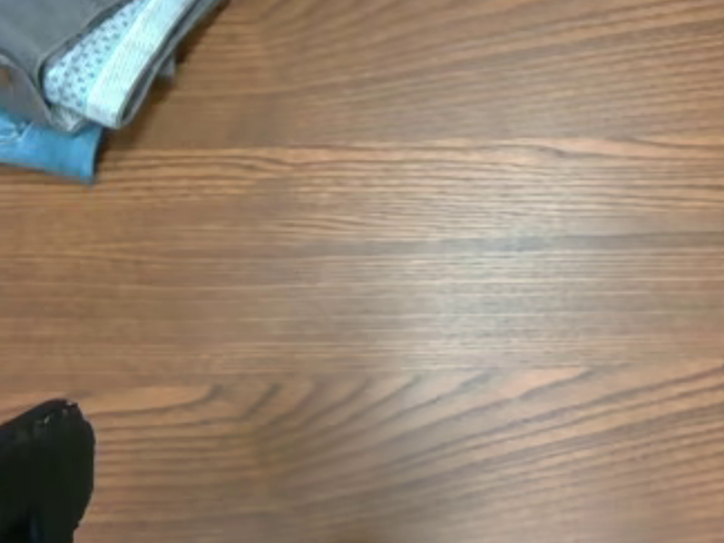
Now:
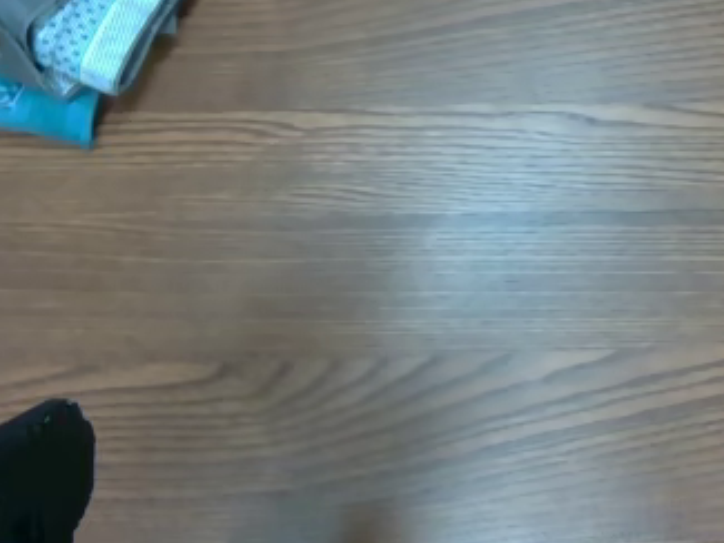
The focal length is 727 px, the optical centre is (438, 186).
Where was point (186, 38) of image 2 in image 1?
[182, 82]
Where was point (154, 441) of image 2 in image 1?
[145, 465]
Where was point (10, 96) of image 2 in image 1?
[18, 133]
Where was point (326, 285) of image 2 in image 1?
[313, 310]
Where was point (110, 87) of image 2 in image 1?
[113, 122]
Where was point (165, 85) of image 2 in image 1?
[163, 125]
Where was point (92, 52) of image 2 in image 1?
[98, 88]
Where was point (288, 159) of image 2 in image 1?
[277, 191]
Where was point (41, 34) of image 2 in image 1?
[51, 72]
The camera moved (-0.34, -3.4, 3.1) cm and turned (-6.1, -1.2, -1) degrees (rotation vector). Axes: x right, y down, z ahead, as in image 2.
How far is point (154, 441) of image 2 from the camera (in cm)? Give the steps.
Same point in image 1: (145, 465)
Lens distortion: small
Without the rotation = (145, 465) rotated by (6.1, 1.2, 1) degrees = (168, 373)
Disparity in y = 373 − 441 = -68 px
Pixels from centre = 373 − 186 = 187 px
Depth = (focal length × move down − pixels from centre × move ahead) / disparity = (727 × (-3.4) − 187 × 3.1) / (-68) = (-2471.8 − 579.7) / (-68) = -3051.5 / (-68) = 44.9 cm
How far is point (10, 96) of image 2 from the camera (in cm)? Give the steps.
Same point in image 1: (18, 133)
Lens distortion: small
Without the rotation = (18, 133) rotated by (6.1, 1.2, 1) degrees = (34, 48)
Disparity in y = 48 − 96 = -48 px
Pixels from centre = 48 − 186 = -138 px
Depth = (focal length × move down − pixels from centre × move ahead) / disparity = (727 × (-3.4) − (-138) × 3.1) / (-48) = (-2471.8 − (-427.8)) / (-48) = -2044 / (-48) = 42.6 cm
